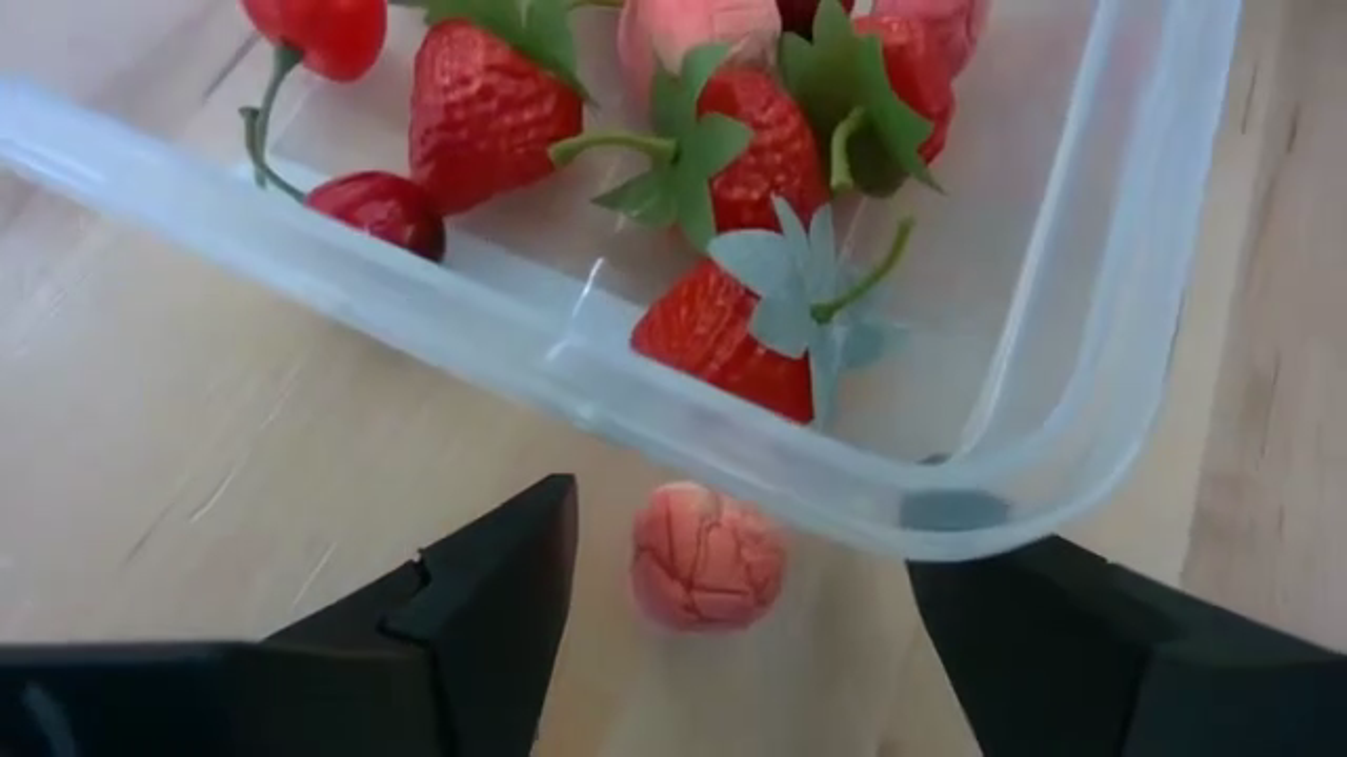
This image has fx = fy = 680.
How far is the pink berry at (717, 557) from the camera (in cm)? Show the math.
True span ~ 2.5 cm
Edge pixels: (632, 557), (786, 557)
Span in pixels = 786 - 632 = 154 px
Distance = focal length * true span / span in pixels = 680 * 2.5 / 154 = 11.0 cm
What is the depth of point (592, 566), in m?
0.121
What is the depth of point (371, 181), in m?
0.123
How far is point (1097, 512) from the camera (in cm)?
13.5
